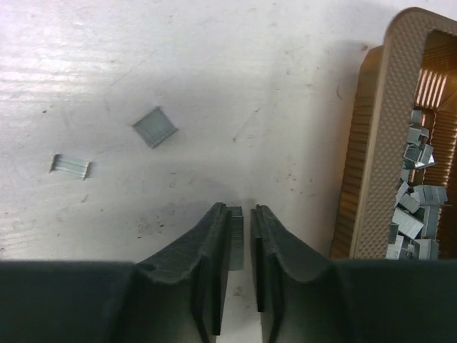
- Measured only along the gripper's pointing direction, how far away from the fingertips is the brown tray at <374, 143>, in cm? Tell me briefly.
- I'd say 0.6cm.
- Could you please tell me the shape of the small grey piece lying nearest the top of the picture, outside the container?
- Roughly square
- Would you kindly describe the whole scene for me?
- Dark gripper fingers reach in from the bottom of the view over a pale, scuffed surface. A few small grey, metallic-looking pieces lie on the surface. On the right, a brown open container holds a pile of similar pieces.
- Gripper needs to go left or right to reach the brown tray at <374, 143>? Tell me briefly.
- right
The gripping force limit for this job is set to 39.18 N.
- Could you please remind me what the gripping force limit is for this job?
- 39.18 N
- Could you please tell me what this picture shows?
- A black gripper is over a pale, speckled surface with a few small grey pieces on it, beside a brown container holding more of them.
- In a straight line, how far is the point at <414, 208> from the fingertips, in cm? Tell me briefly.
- The gap is 11.4cm.
